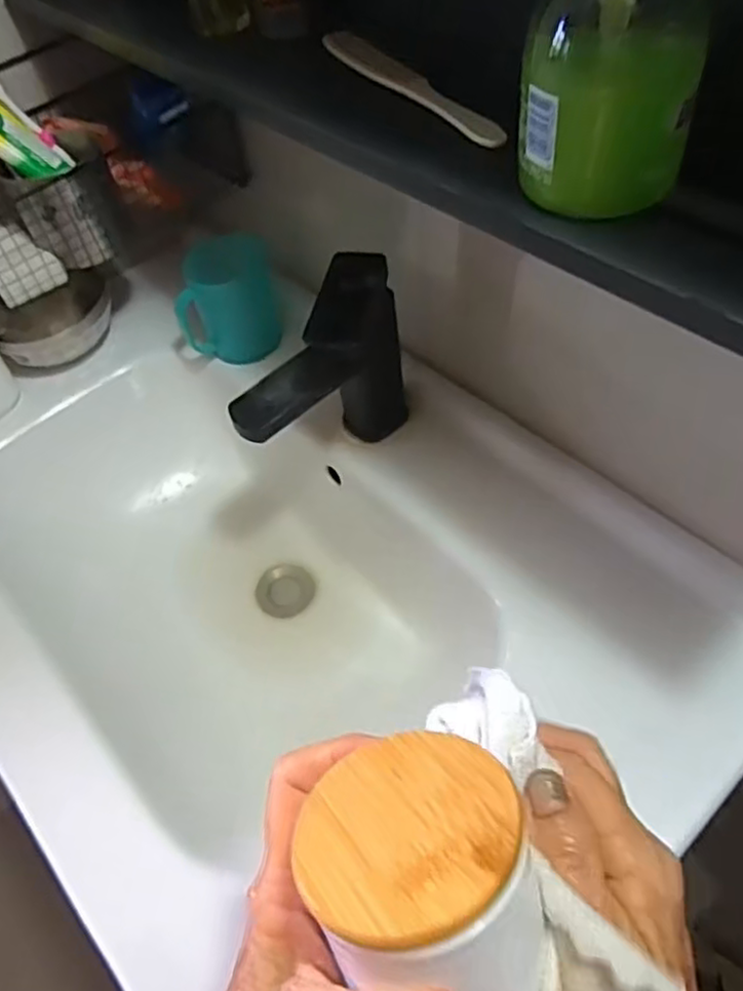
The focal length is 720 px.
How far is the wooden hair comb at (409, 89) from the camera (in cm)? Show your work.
Opposite edges: (326, 34), (502, 145)
Physical span ≈ 12.1 cm
Apparent span = sqrt((502 - 326)^2 + (145 - 34)^2) = 208 px
Depth = focal length * physical span / apparent span = 720 * 12.1 / 208 = 41.9 cm
